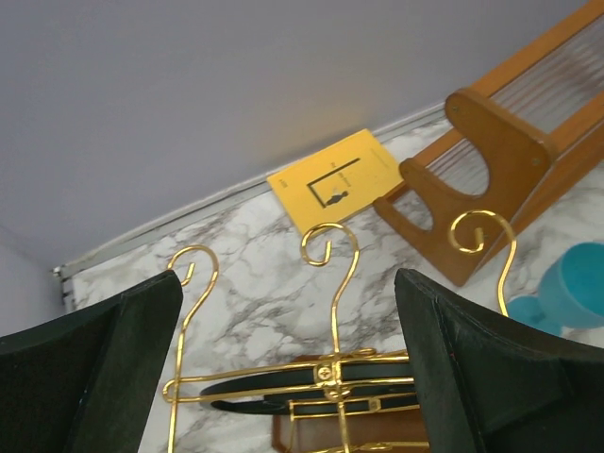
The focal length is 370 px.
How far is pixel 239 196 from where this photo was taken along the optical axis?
26.94 inches

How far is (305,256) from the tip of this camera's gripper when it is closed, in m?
0.45

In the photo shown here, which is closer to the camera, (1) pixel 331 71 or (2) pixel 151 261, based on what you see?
(1) pixel 331 71

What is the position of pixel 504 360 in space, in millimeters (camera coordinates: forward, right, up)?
(70, 38, -25)

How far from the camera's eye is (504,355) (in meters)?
0.07

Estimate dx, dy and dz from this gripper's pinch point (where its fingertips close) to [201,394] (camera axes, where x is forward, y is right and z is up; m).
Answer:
(0.137, -0.074, -0.109)

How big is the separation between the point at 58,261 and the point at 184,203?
0.813 ft

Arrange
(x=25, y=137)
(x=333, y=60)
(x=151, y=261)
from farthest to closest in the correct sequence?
(x=151, y=261) → (x=333, y=60) → (x=25, y=137)

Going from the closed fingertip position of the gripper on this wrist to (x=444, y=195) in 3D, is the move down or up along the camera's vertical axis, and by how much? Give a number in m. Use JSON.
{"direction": "up", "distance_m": 0.061}

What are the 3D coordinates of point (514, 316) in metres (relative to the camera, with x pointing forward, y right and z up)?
(0.522, 0.298, -0.121)

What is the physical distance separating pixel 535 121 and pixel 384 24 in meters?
0.32

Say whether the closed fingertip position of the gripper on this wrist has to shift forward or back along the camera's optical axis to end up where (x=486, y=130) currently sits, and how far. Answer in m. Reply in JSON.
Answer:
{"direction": "forward", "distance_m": 0.178}

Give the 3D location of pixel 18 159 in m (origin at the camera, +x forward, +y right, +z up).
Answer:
(0.483, -0.379, 0.094)

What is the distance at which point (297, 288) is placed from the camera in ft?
1.91

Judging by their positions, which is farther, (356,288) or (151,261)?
(151,261)

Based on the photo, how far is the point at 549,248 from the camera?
22.34 inches

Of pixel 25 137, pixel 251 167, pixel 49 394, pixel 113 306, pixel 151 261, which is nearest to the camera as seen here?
pixel 49 394

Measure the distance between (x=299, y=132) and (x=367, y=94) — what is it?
5.43 inches

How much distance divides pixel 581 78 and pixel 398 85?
35.2 centimetres

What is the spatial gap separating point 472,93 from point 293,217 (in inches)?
14.31

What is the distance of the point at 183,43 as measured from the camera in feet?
1.49

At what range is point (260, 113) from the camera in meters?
0.59

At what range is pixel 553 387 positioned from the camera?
0.06 m

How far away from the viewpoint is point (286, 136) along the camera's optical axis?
25.76 inches

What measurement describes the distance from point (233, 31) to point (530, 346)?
50.3 centimetres

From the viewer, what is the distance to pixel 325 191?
2.126 ft

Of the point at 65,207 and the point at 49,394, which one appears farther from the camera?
the point at 65,207
